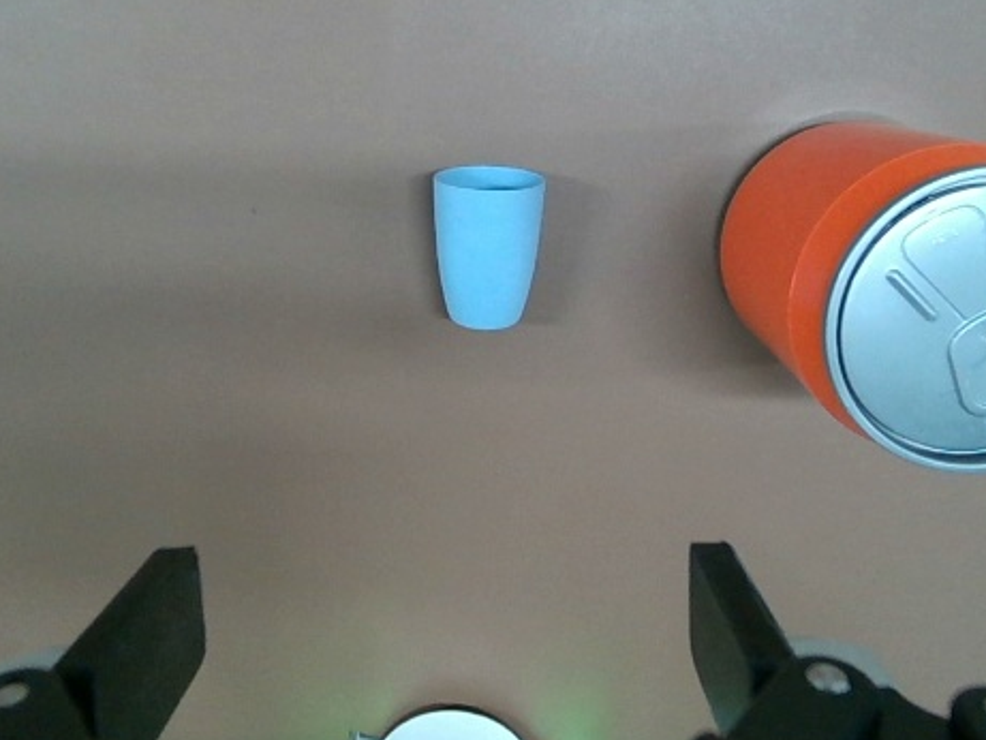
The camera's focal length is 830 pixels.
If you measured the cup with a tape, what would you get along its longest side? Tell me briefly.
The longest side of the cup is approximately 12.1 centimetres.
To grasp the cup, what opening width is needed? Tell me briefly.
To grasp the cup, the gripper must open about 7.3 centimetres.
